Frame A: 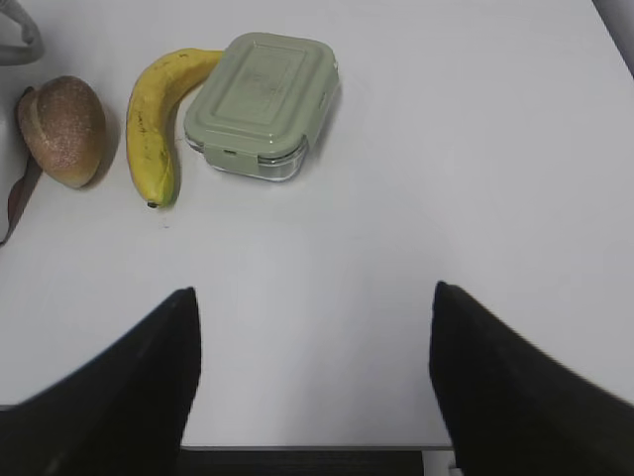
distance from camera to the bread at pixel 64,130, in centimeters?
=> 39.9 centimeters.
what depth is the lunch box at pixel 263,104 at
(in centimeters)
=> 39.5 centimeters.
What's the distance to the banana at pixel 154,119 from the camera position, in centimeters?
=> 43.0 centimeters.
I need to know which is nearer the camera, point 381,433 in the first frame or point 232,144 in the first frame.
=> Point 381,433 in the first frame.
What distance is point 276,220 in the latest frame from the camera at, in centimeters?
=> 40.4 centimeters.
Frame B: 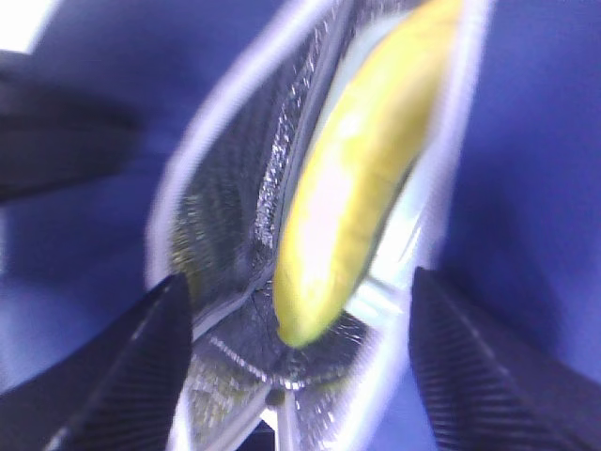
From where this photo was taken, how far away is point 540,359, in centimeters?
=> 7.9 centimeters.
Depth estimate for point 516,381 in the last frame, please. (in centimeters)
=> 7.2 centimeters.
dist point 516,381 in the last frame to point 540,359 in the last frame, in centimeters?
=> 1.0 centimeters.
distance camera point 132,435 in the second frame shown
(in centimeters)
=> 8.2 centimeters.
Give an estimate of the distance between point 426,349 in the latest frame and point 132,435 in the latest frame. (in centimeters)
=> 6.3 centimeters.
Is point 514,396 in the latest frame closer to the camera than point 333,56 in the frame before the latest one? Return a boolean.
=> True
